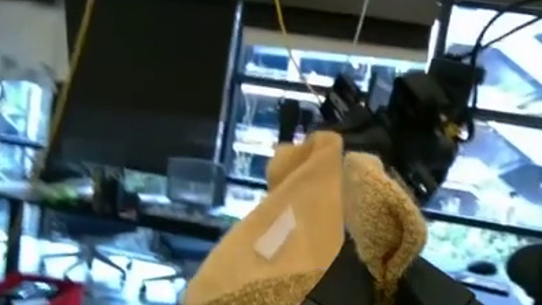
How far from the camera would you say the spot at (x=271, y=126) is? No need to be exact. 312 cm from the camera.
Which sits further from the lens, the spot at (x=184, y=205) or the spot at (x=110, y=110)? The spot at (x=110, y=110) is the more distant one.
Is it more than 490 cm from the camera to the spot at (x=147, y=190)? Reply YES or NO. NO
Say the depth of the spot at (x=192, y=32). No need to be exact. It's 317 cm away.
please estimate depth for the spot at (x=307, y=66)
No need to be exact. About 307 cm.
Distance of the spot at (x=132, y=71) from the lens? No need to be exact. I'd estimate 321 cm.
